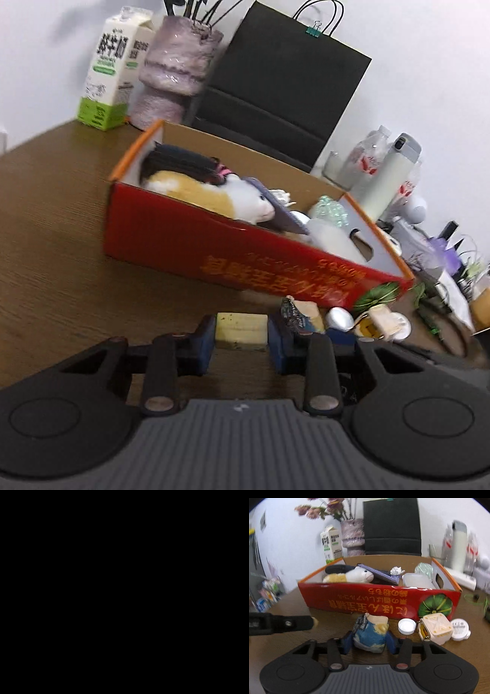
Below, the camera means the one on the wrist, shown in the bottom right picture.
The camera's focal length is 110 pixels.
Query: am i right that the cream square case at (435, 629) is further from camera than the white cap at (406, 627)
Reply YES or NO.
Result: NO.
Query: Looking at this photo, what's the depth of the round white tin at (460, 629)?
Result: 0.134 m.
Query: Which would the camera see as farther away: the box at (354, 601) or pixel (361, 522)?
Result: Pixel (361, 522).
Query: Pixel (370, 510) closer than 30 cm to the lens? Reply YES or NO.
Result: NO.
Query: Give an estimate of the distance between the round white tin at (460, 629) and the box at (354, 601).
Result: 0.188 m.
